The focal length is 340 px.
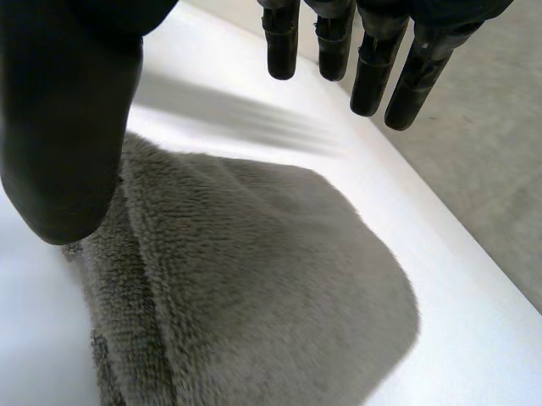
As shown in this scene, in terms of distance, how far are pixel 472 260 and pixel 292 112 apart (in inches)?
15.65

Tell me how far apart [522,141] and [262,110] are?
0.484m

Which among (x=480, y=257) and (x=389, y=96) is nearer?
(x=480, y=257)

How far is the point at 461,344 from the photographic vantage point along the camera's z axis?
1.202 ft

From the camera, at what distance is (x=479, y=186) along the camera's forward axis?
0.651 m

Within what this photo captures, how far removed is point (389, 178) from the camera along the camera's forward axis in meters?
0.607

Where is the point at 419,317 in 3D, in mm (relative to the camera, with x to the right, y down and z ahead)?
(164, 127, 358)

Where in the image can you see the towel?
(254, 288)

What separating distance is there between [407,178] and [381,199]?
0.187 meters

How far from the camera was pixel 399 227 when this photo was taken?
486mm

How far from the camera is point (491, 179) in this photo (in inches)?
25.08

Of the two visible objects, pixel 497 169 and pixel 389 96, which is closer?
pixel 497 169

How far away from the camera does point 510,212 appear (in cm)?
61.4

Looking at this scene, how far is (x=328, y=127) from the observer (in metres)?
0.607

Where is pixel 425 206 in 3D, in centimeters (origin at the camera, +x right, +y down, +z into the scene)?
(29.2, 1.2, 61.6)

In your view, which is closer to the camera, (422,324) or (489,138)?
(422,324)

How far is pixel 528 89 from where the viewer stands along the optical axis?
0.598 meters

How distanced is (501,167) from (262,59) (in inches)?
19.87
